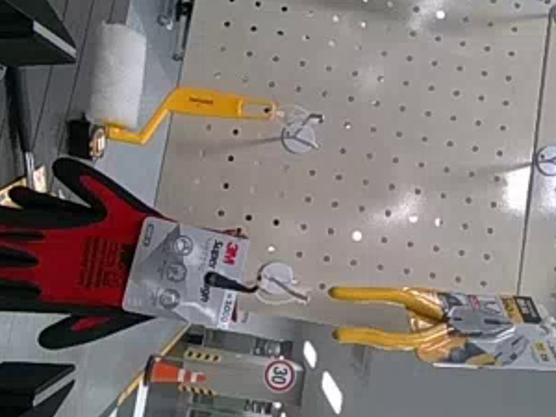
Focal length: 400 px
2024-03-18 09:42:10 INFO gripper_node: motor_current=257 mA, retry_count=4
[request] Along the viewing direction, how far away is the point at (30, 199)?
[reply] ~12.2 in
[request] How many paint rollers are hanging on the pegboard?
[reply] There is one paint roller.
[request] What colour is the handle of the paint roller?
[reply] The paint roller's handle is yellow.
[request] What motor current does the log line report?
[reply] 257 mA
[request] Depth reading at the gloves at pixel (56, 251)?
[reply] ~11.9 in
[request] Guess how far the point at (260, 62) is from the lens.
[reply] ~17.0 in
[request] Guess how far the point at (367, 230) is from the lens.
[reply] ~16.7 in
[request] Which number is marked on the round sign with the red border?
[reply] 30
